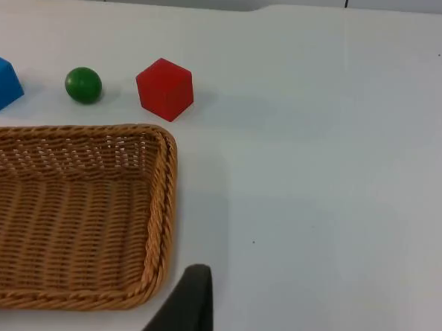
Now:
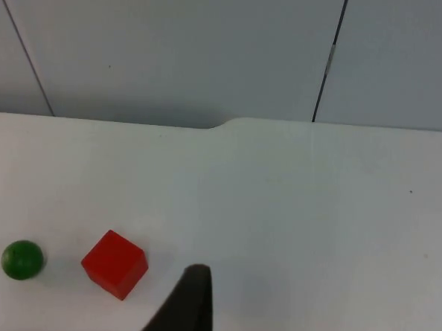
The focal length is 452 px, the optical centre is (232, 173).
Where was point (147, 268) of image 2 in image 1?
[192, 101]
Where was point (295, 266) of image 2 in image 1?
[329, 103]
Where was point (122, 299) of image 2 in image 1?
[170, 121]
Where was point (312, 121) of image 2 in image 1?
[345, 7]
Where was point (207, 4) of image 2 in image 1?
out of view
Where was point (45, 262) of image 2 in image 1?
[102, 94]
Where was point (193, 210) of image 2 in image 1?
[234, 65]
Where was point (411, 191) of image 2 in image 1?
[439, 55]
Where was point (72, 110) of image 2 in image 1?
[125, 3]
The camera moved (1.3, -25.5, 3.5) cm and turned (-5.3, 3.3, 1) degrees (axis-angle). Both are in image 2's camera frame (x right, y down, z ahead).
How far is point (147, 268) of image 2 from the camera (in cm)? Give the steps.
Match in image 1: (192, 101)
Lens distortion: small
With the camera's turn undone = (192, 101) rotated by (5.3, -3.3, -1) degrees = (163, 58)
Shift in y = 58 - 268 = -210 px
Pixels from centre = 58 - 173 = -115 px
Depth = (focal length * move down - pixels from centre * move ahead) / shift = (452 * (-25.5) - (-115) * 3.5) / (-210) = (-11526 - (-402.5)) / (-210) = -11123.5 / (-210) = 53.0 cm
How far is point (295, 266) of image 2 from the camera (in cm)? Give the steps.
Match in image 1: (329, 103)
Lens distortion: small
With the camera's turn undone = (329, 103) rotated by (5.3, -3.3, -1) degrees = (302, 59)
Shift in y = 59 - 266 = -207 px
Pixels from centre = 59 - 173 = -114 px
Depth = (focal length * move down - pixels from centre * move ahead) / shift = (452 * (-25.5) - (-114) * 3.5) / (-207) = (-11526 - (-399)) / (-207) = -11127 / (-207) = 53.8 cm
